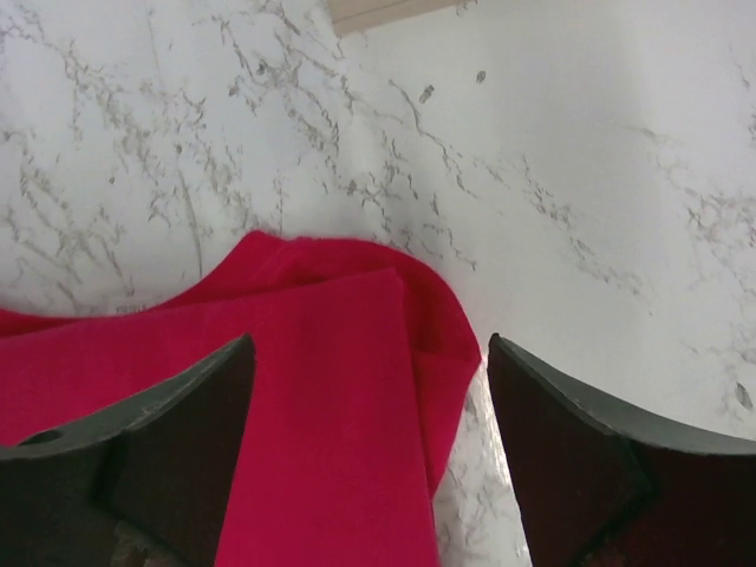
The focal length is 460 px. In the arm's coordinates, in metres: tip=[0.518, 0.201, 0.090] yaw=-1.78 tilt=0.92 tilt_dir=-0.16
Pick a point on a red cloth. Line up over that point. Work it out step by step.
Red cloth: pixel (369, 353)
Where the gripper would land: (376, 340)
Gap right in the image ≈ -0.004 m
Gap up in the image ≈ -0.006 m
Image right, in the arm's axes = (cos(yaw), sin(yaw)) = (cos(-1.78), sin(-1.78)) = (-0.208, -0.978)
Image up, in the arm's axes = (-sin(yaw), cos(yaw)) = (0.978, -0.208)
Move = gap right · image right + gap up · image up = -0.004 · (-0.208, -0.978) + (-0.006) · (0.978, -0.208) = (-0.005, 0.005) m
Target = tip + move = (0.518, 0.201) + (-0.005, 0.005) = (0.513, 0.206) m
Length of the move = √((-0.005)² + 0.005²) = 0.007 m
Lined up to begin with (within 0.02 m)? 0.007 < 0.02, so yes
